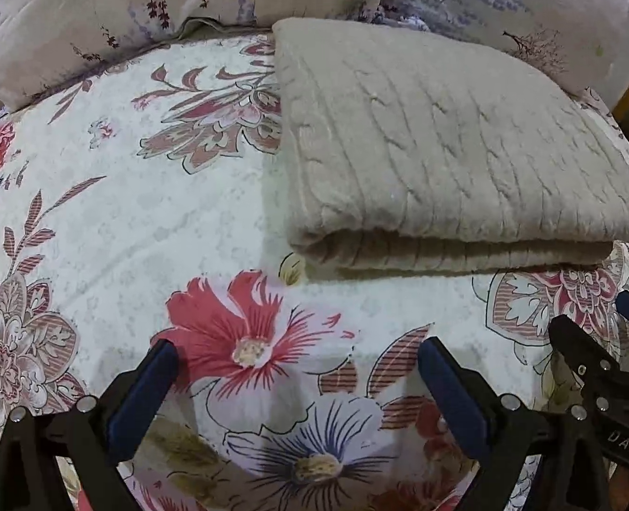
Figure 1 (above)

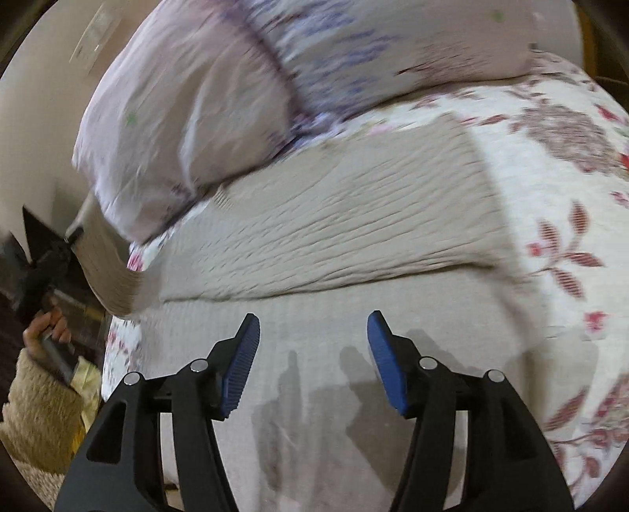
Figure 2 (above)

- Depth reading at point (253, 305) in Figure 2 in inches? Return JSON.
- {"answer_in": 8.4}
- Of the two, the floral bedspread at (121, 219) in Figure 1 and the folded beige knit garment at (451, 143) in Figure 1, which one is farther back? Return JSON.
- {"answer": "floral bedspread"}
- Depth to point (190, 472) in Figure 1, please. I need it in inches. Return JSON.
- {"answer_in": 3.4}
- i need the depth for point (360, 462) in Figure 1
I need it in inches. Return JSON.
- {"answer_in": 3.8}
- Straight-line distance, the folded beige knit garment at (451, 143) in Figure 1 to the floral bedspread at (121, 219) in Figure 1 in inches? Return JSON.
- {"answer_in": 6.6}
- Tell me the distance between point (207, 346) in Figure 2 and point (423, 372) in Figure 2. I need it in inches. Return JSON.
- {"answer_in": 8.4}
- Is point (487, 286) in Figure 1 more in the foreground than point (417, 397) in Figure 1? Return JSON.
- {"answer": false}
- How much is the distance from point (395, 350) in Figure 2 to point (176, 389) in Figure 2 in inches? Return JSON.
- {"answer_in": 3.2}
